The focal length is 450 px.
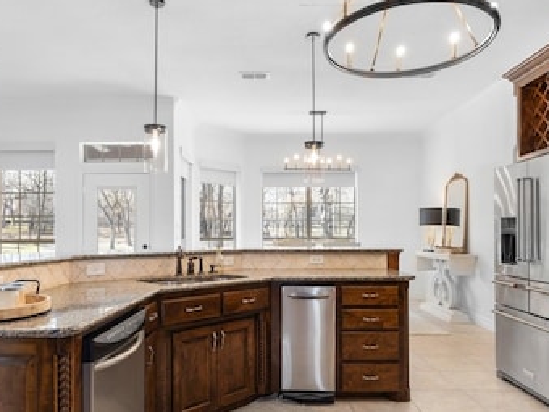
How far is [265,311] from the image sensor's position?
10.6ft

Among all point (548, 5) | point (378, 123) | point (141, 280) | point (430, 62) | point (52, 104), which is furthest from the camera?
point (378, 123)

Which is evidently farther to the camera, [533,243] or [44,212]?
[44,212]

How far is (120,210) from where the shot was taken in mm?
5966

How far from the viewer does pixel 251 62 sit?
16.4 feet

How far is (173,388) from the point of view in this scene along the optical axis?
2622 millimetres

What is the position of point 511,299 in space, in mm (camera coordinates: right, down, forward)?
(1861, 751, 3585)

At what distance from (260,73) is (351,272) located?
9.00ft

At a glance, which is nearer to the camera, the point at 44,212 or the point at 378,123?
the point at 44,212

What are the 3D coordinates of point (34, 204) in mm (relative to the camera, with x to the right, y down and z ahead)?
(-3247, -6, 6044)

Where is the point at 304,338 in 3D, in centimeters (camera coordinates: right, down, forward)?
(21, 98, 325)

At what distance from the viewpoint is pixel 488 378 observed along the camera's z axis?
149 inches

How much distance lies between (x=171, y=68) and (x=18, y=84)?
6.56 ft

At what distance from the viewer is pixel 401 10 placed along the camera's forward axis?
3.89m

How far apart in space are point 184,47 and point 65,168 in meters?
2.56

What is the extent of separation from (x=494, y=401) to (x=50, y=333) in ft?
10.3

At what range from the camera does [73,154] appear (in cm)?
597

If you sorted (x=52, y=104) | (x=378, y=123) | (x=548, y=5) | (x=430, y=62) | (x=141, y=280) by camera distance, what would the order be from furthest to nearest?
1. (x=378, y=123)
2. (x=52, y=104)
3. (x=430, y=62)
4. (x=548, y=5)
5. (x=141, y=280)

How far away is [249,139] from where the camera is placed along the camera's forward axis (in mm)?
8485

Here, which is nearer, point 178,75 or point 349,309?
point 349,309

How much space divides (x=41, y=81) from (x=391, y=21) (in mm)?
3989

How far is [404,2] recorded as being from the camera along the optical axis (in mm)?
2023

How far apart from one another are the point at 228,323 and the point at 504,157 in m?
4.34
